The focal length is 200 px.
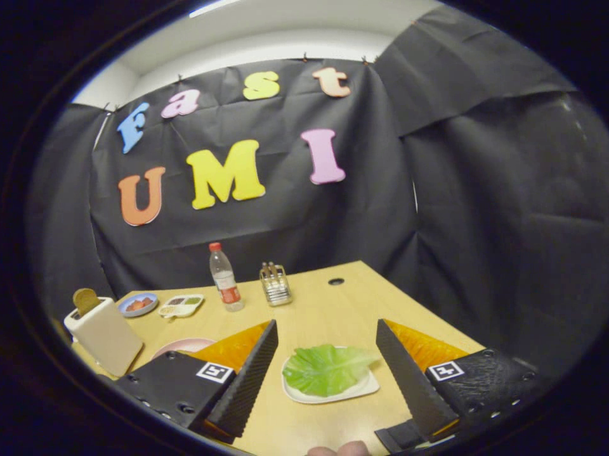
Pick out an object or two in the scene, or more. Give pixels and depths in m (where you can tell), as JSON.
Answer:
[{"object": "toaster", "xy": [105, 335]}, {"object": "small rack", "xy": [275, 284], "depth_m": 0.550}, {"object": "pink plate", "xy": [181, 346]}, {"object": "bottle", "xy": [225, 277], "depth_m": 0.518}, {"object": "bench", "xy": [327, 304], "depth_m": 0.482}, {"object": "leafy greens", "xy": [327, 368], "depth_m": 0.233}]

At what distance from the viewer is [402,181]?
911 mm

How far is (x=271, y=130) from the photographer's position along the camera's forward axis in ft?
2.819

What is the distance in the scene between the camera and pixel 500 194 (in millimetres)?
404

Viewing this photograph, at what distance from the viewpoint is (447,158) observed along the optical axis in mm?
611

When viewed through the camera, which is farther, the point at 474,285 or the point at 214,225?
the point at 214,225

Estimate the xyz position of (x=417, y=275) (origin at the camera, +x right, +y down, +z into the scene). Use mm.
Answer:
(612, 306, 975)

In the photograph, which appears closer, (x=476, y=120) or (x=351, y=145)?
(x=476, y=120)

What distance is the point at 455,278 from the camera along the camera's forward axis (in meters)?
0.676

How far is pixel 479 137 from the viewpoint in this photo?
1.360ft

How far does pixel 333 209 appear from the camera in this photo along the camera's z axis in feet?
3.097

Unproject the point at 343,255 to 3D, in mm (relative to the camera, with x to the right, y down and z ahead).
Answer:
(188, 154, 975)

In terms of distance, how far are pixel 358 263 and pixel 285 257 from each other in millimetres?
354

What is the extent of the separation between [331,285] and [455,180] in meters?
0.646

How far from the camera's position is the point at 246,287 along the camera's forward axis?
0.682 m

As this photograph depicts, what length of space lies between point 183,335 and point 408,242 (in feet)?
3.482

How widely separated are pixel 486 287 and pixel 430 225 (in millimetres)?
436

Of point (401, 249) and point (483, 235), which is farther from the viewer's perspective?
point (401, 249)
